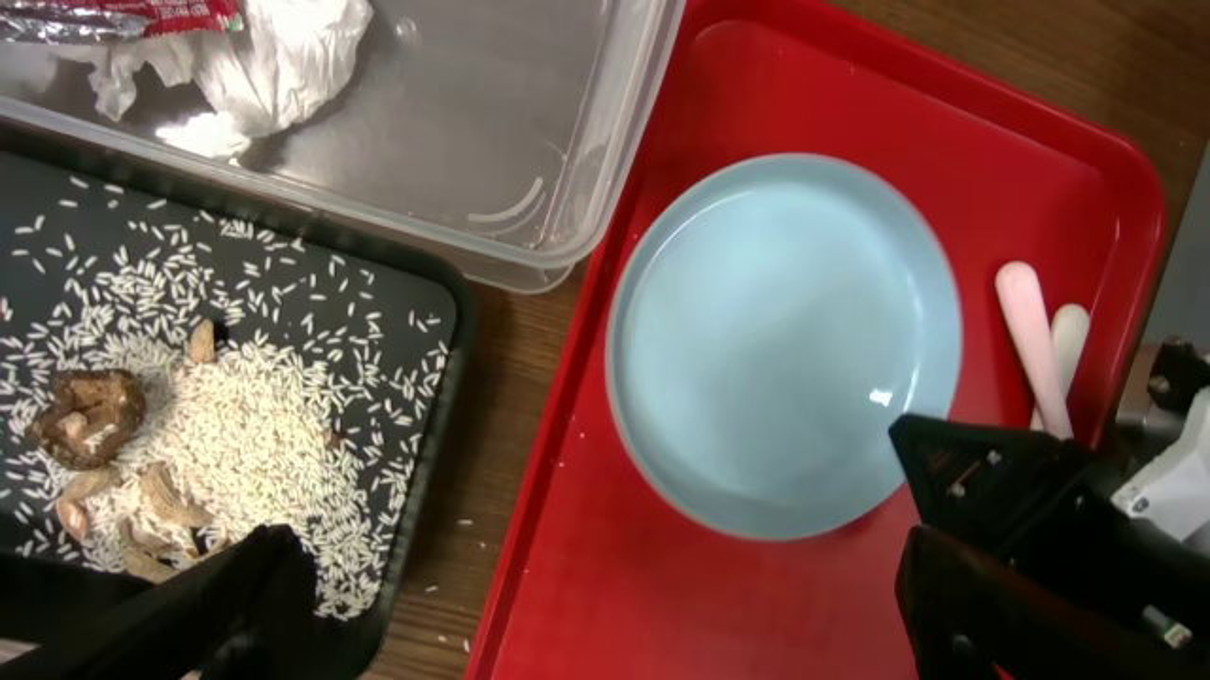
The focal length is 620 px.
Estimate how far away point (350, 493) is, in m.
0.281
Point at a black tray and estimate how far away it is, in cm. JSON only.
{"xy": [51, 594], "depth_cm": 25.5}
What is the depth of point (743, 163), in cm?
28.6
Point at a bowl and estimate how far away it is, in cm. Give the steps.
Pixel: (787, 318)
Edge pixels: (677, 507), (886, 181)
Size in the image = sqrt((886 - 677)^2 + (507 - 181)^2) = 387 px
Actual size: about 18.7 cm
Depth = focal length * actual size / size in the image = 620 * 18.7 / 387 = 30.0 cm
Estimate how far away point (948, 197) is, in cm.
32.6
